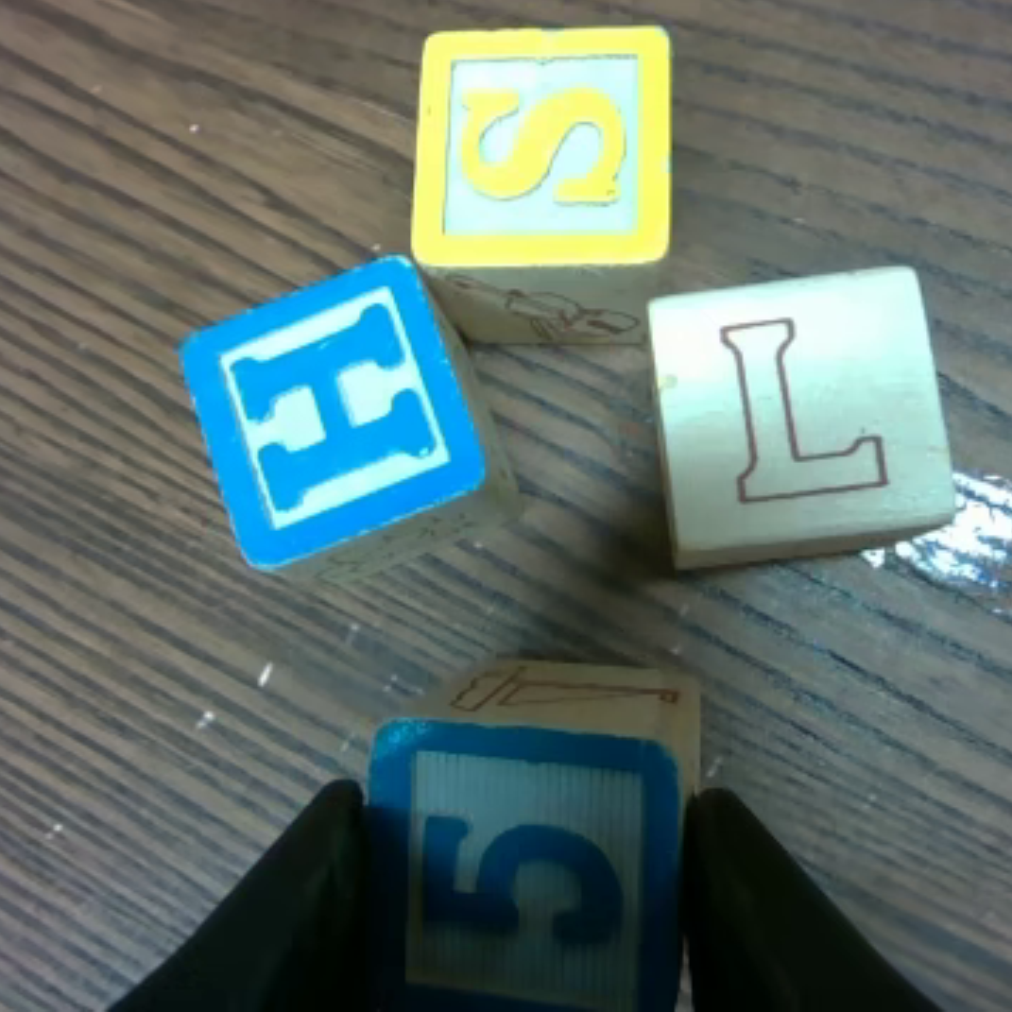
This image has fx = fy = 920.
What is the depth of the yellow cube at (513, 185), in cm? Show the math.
True size ≈ 3.0 cm
Opposite edges: (415, 185), (667, 185)
Size in pixels = 667 - 415 = 252 px
Depth = focal length · true size / size in pixels = 920 · 3.0 / 252 = 11.0 cm
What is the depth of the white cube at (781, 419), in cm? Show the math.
True size ≈ 3.1 cm
Opposite edges: (661, 436), (939, 398)
Size in pixels = √((939 - 661)² + (436 - 398)²) = 281 px
Depth = focal length · true size / size in pixels = 920 · 3.1 / 281 = 10.1 cm
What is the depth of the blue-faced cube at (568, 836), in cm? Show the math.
True size ≈ 2.8 cm
Opposite edges: (369, 836), (678, 836)
Size in pixels = 678 - 369 = 309 px
Depth = focal length · true size / size in pixels = 920 · 2.8 / 309 = 8.3 cm
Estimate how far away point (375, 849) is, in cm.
8.2
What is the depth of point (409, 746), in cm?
8.2
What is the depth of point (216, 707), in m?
0.134
